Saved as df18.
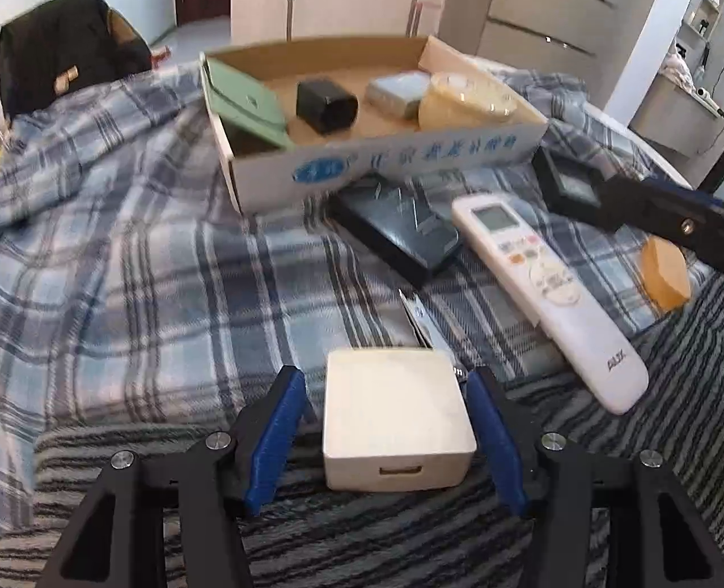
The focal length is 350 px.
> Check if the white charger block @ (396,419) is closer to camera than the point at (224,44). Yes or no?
yes
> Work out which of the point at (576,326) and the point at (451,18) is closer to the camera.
the point at (576,326)
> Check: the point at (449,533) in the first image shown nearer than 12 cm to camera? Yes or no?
yes
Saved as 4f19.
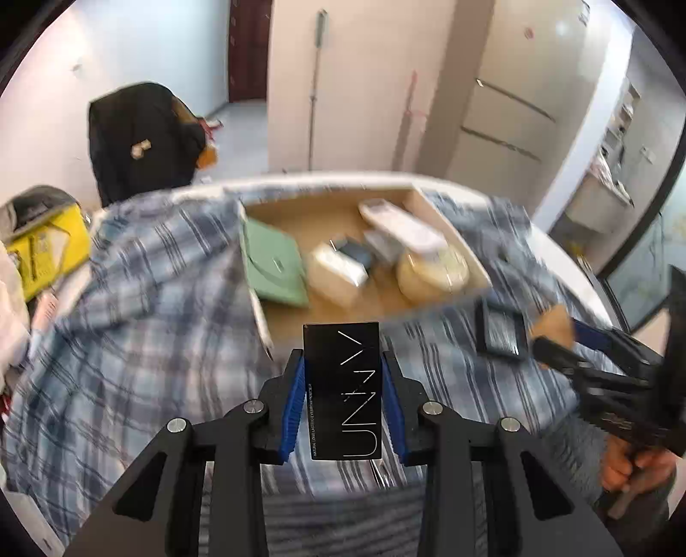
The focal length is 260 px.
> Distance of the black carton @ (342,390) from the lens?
11.2 cm
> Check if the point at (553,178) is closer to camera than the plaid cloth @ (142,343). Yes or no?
no
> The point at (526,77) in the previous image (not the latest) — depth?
34.5 cm
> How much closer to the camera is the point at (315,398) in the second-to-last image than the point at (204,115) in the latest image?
235.1 cm
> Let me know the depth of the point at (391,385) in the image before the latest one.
11.0 cm
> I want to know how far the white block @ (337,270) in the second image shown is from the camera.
23.1 cm
